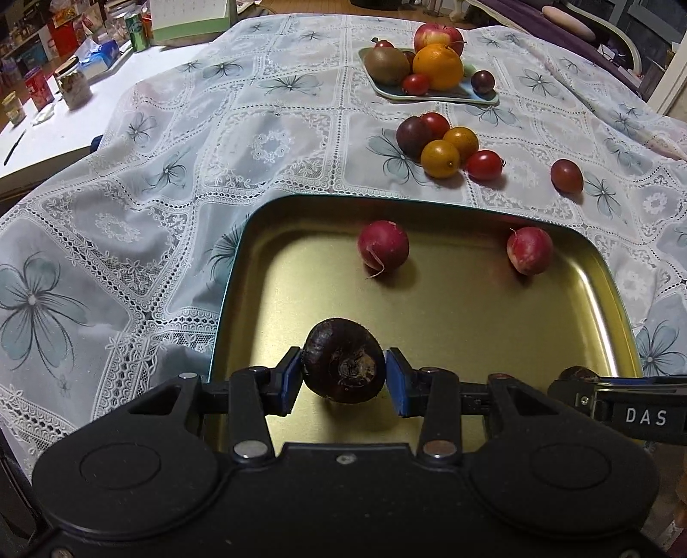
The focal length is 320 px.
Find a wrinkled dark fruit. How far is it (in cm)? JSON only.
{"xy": [344, 368], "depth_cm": 13.6}
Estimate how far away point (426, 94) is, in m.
0.360
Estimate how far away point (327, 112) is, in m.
0.312
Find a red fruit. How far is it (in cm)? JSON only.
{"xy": [530, 247], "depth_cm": 22.3}
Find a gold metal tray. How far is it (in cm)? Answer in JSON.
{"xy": [456, 307], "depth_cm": 22.7}
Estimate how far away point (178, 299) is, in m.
0.207
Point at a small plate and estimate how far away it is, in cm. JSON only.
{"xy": [463, 93], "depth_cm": 38.0}
